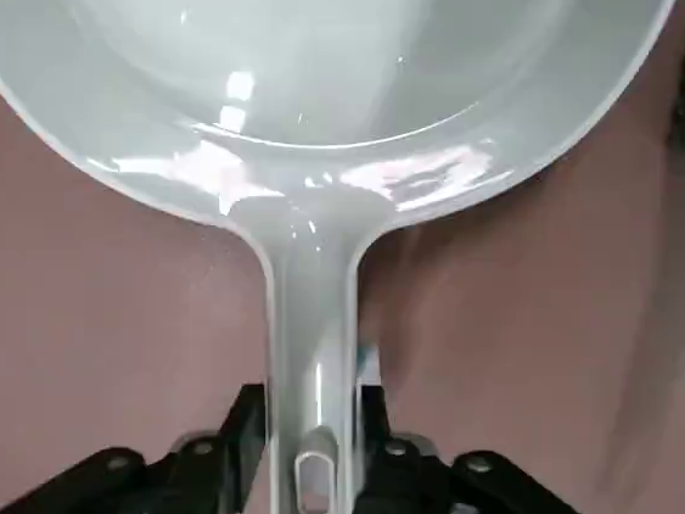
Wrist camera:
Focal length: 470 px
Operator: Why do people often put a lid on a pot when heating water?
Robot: To make it boil faster
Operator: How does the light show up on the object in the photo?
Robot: Bright white reflections shine off its glossy surface.
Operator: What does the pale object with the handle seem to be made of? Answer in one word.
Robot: Plastic
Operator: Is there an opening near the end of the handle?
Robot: Yes, there is one.
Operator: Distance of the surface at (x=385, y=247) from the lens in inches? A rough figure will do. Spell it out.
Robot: eight inches
